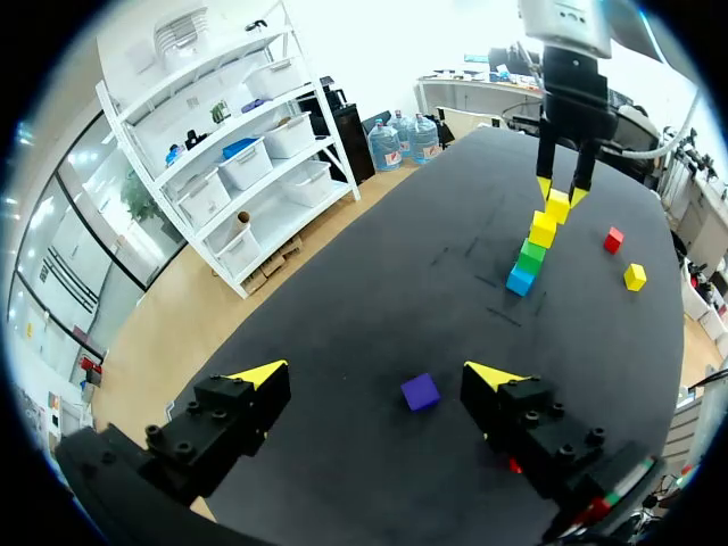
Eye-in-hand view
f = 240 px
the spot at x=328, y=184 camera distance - 162 cm
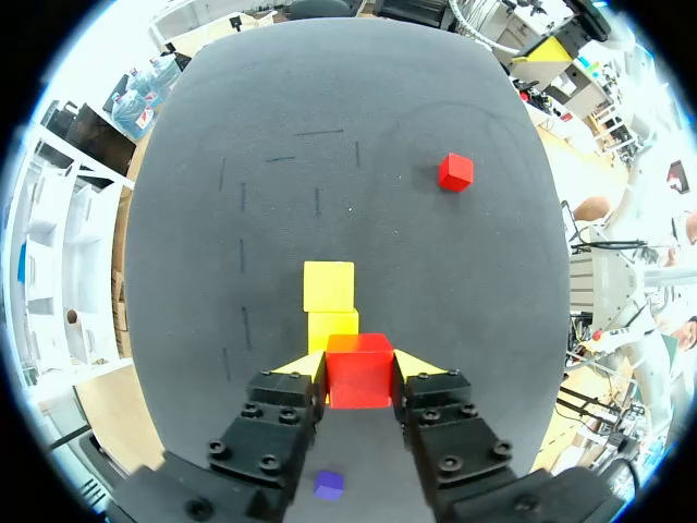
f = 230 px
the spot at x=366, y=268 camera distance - 23 cm
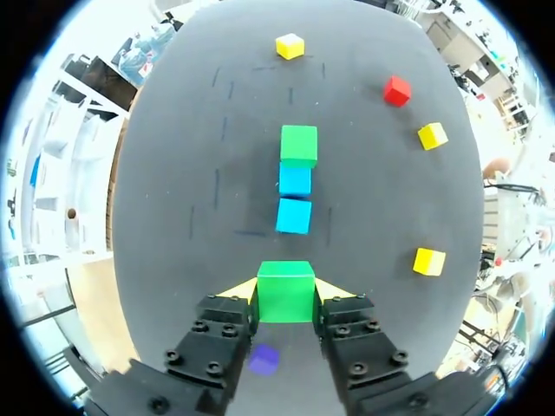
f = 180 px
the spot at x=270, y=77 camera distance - 21 cm
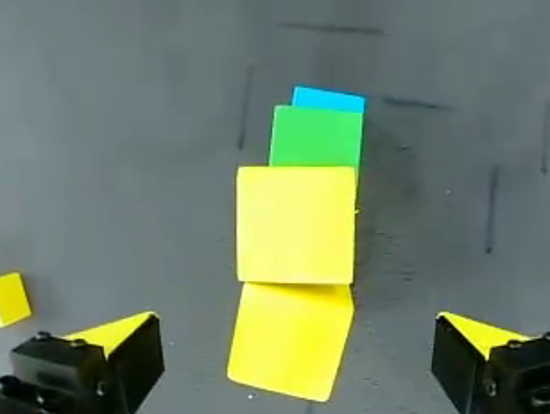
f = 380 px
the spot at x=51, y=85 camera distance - 20 cm
